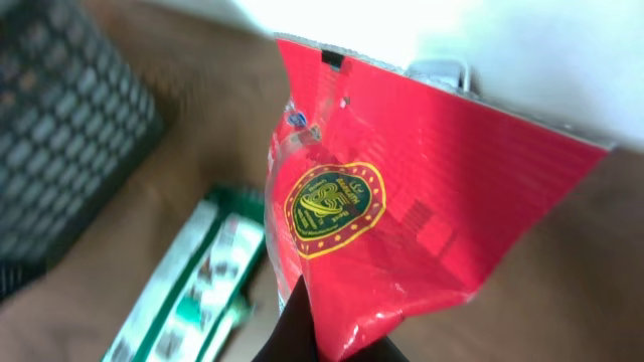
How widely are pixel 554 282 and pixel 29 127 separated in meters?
0.62

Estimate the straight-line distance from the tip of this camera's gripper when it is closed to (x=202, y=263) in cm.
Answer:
35.4

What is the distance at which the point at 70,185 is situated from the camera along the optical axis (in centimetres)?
43.0

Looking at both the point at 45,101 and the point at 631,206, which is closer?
the point at 45,101

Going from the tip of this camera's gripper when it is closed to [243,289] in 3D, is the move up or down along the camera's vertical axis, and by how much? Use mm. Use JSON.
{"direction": "down", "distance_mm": 108}

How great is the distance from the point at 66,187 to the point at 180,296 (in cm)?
21.1

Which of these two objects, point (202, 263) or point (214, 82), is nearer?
point (202, 263)

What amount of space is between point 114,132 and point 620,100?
2.132 feet

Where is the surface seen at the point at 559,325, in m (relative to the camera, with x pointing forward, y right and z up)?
(0.357, 0.266, -0.161)

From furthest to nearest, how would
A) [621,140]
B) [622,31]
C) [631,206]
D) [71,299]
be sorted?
[71,299]
[621,140]
[631,206]
[622,31]

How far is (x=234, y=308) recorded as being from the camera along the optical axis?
0.40 m

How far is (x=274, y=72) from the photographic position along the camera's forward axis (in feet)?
1.83

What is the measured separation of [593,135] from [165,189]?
24.30 inches

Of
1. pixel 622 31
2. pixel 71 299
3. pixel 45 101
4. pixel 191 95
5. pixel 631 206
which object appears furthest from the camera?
pixel 191 95

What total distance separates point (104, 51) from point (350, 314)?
18.05 inches

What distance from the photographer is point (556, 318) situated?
359mm

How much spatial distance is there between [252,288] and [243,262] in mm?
46

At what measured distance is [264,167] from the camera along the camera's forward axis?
0.49 meters

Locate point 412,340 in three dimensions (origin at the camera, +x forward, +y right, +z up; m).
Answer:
(0.374, 0.107, -0.185)

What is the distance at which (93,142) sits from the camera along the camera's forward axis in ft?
1.40

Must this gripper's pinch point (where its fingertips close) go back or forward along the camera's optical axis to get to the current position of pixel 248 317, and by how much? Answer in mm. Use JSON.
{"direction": "forward", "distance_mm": 314}

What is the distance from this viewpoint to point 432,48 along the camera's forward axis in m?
0.45

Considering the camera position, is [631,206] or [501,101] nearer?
[631,206]

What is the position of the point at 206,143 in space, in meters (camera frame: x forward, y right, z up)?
(0.524, -0.181, 0.058)

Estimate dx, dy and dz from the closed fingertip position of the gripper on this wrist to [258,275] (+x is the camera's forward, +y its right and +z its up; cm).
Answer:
(33.6, -8.0, -9.1)

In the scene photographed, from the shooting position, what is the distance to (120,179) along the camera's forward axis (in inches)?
19.82

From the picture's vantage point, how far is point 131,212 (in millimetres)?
497
